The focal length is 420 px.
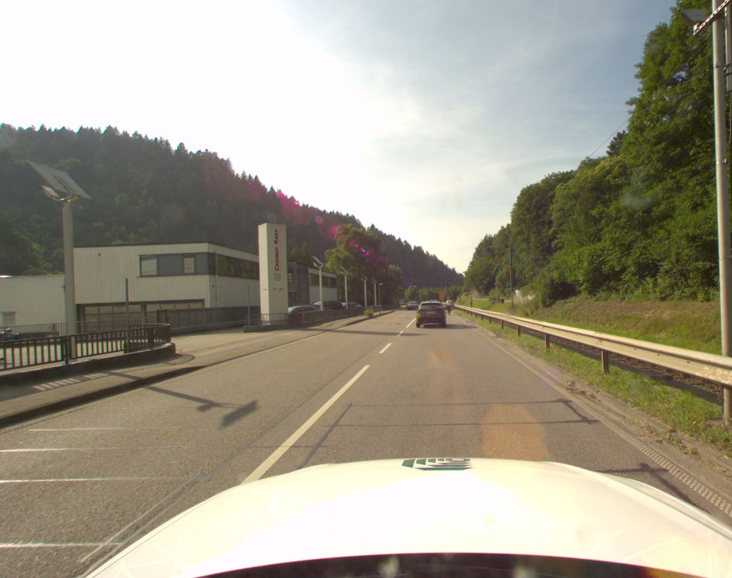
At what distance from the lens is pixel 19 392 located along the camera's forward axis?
7.87 meters

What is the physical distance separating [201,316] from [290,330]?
948 cm

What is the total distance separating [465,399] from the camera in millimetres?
6137

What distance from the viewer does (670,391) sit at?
17.8 ft

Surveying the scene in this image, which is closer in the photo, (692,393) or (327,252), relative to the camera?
(692,393)

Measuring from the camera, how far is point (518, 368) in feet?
28.5

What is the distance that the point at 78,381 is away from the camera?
8.78 meters

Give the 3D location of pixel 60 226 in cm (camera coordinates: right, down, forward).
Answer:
(-724, -148, 1146)

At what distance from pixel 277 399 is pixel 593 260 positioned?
30.9 metres

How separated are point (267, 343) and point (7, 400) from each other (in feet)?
30.4

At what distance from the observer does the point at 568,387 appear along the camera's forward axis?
21.5ft

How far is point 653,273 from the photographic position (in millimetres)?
24903

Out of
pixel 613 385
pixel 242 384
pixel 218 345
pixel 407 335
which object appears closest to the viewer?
pixel 613 385

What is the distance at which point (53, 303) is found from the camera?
111 ft

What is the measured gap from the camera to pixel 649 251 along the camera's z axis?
2449 cm

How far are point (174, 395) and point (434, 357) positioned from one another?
6046 mm

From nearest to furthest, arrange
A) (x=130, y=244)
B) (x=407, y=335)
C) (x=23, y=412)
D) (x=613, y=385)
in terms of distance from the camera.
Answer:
(x=613, y=385)
(x=23, y=412)
(x=407, y=335)
(x=130, y=244)

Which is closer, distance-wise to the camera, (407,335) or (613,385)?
(613,385)

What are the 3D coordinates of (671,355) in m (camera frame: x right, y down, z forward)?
(3.92, 0.84, 4.81)

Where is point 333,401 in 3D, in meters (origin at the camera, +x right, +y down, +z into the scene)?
(-0.45, 1.70, 6.47)

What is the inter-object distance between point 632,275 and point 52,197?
30.7 m

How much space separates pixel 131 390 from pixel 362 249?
225ft

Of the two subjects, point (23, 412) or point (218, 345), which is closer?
point (23, 412)
